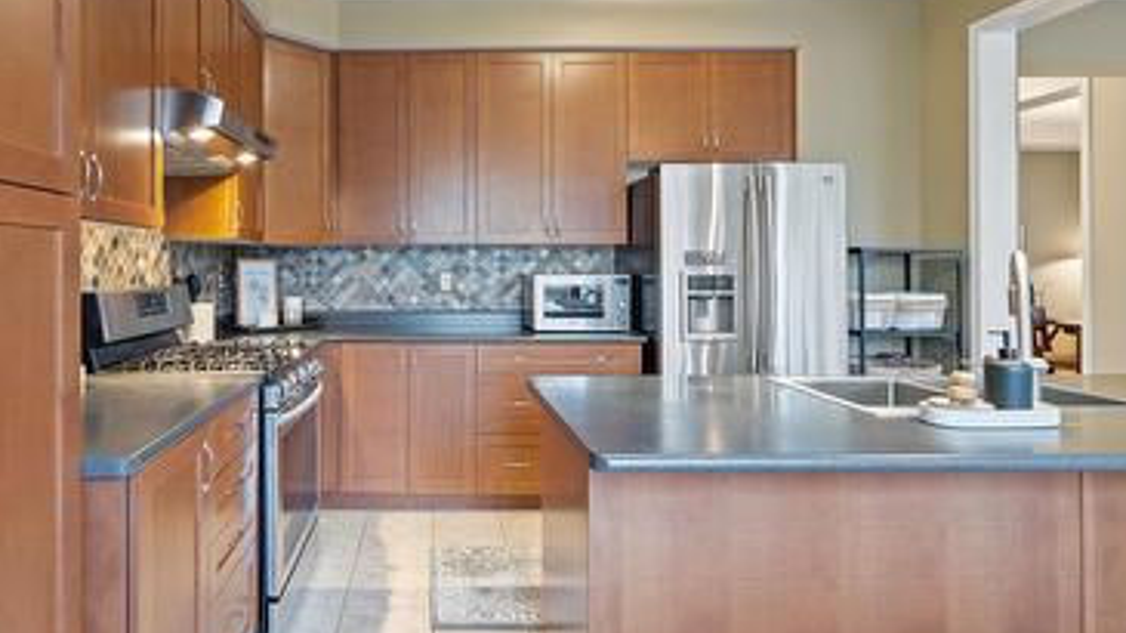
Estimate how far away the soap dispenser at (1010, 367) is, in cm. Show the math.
Endpoints: (1005, 332), (1005, 410)
Physical size ≈ 17.0 cm
Apparent size = 410 − 332 = 78 px
Focal length ≈ 740 px
Distance from the camera = focal length × physical size / apparent size = 740 × 17.0 / 78 = 161.3 cm
